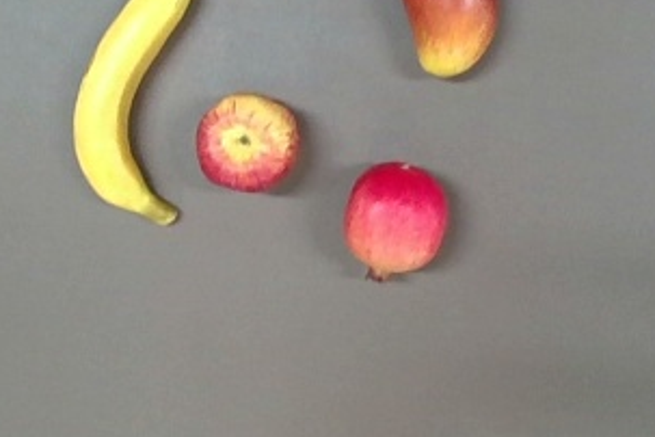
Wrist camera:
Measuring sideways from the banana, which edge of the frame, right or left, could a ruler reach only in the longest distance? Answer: right
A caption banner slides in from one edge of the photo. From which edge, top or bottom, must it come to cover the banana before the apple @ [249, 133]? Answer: top
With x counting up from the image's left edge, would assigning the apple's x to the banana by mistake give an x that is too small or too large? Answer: too large
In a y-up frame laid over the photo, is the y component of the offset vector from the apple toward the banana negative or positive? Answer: positive
